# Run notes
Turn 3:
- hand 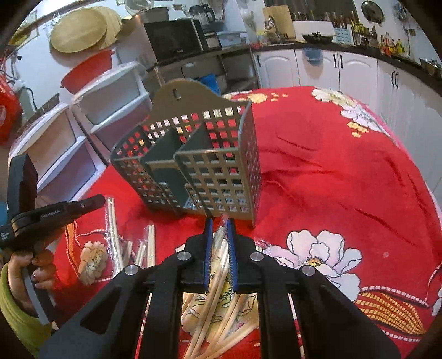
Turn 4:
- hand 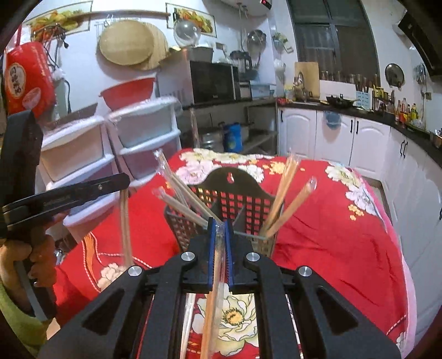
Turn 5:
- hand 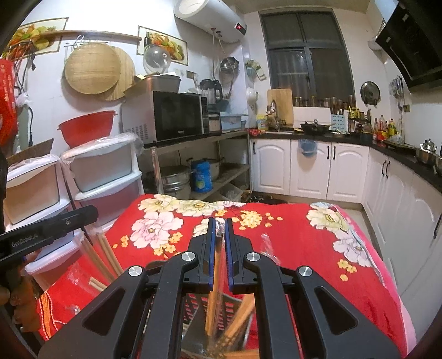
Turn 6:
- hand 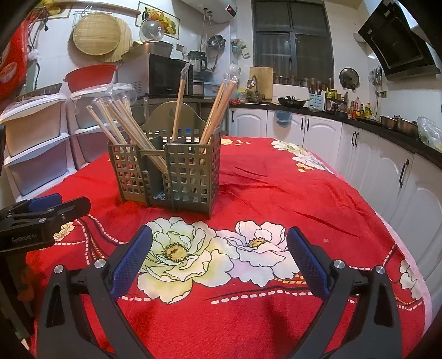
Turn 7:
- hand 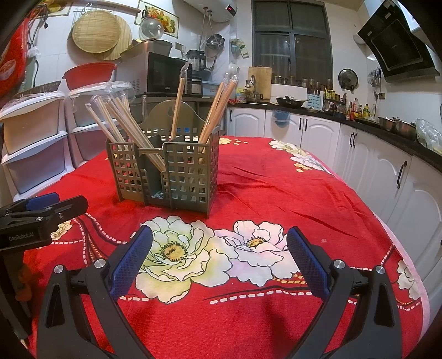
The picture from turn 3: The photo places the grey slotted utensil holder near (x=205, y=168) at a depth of 6.2 in.
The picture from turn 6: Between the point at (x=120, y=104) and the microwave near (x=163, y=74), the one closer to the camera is the point at (x=120, y=104).
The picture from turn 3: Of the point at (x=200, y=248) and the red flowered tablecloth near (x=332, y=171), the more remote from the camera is the red flowered tablecloth near (x=332, y=171).
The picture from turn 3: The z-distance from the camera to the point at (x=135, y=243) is 8.6 in.
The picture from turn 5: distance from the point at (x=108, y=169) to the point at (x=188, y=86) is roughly 44.9 in
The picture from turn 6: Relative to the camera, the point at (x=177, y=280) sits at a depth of 5.7 in.
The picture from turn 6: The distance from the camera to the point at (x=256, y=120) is 66.8 in.
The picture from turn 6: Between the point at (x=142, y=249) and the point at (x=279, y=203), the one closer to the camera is the point at (x=142, y=249).
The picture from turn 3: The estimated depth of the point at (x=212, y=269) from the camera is 6.6 in.
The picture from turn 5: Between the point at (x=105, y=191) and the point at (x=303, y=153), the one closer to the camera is the point at (x=105, y=191).
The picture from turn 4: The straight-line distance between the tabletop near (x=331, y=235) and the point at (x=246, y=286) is 12.4 in.
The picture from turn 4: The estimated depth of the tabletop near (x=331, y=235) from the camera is 11.1 in.
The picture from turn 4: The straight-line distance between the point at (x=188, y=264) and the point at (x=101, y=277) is 13.1 in.
